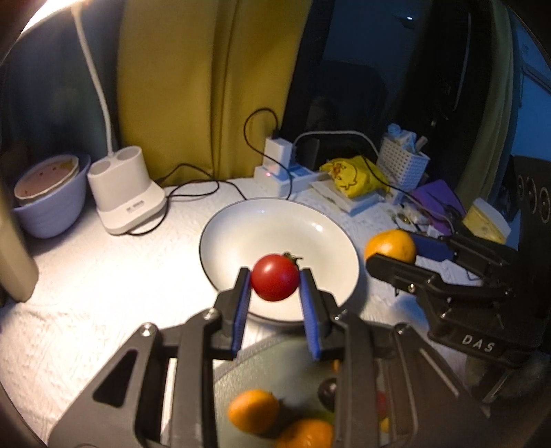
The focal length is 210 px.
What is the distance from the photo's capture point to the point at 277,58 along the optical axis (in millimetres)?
234

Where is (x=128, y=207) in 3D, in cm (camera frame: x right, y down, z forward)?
(-20.3, -2.2, 24.2)

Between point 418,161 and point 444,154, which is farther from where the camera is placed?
point 444,154

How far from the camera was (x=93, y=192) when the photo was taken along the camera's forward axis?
209 millimetres

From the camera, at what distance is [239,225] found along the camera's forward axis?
263 millimetres

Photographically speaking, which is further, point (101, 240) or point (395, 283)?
point (101, 240)

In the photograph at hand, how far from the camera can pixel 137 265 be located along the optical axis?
0.20 metres

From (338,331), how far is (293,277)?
4.3cm

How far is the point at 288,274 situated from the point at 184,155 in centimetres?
29.1

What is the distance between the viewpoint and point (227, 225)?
253 millimetres

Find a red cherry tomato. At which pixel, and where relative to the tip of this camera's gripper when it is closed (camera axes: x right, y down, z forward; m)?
(274, 277), offset (0.001, -0.006, -0.023)

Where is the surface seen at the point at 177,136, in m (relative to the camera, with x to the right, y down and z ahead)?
(-0.147, -0.132, 0.278)

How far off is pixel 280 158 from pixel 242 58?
0.575 feet

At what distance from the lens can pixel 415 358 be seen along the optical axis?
4.8cm

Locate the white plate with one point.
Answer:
(262, 227)

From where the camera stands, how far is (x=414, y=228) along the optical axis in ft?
1.14

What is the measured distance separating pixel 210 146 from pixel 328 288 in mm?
280

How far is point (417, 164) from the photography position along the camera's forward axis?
39.1 centimetres
